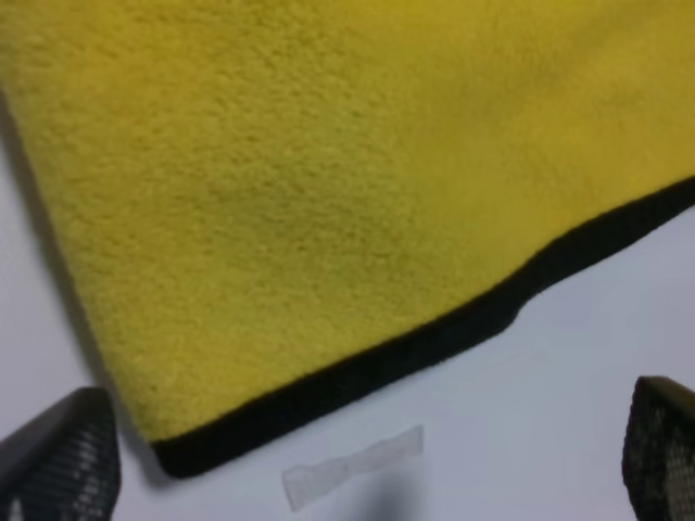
How far forward is the towel near 434,338, measured from the fingertips along where the gripper points, in centimetres? Answer: 3.0
Distance and direction, both horizontal and vertical, from the gripper's aim to the towel near 434,338, in centimetres? Answer: right: 1.8, up: 0.1
